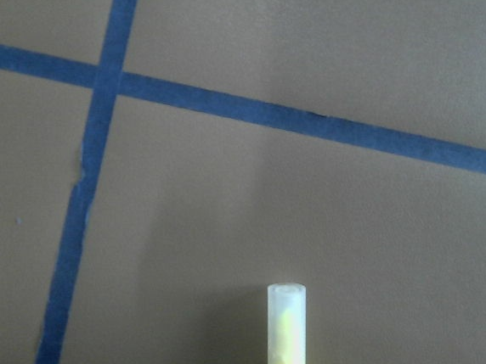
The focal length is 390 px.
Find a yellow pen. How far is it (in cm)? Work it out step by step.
Location: (287, 327)
Endpoints: (268, 330), (305, 330)
Span in pixels = 305 − 268 = 37 px
Real span ≈ 1.6 cm
Depth = focal length × real span / span in pixels = 390 × 1.6 / 37 = 16.9 cm
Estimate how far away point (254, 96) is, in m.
0.17
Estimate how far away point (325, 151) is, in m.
0.17
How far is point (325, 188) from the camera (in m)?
0.17
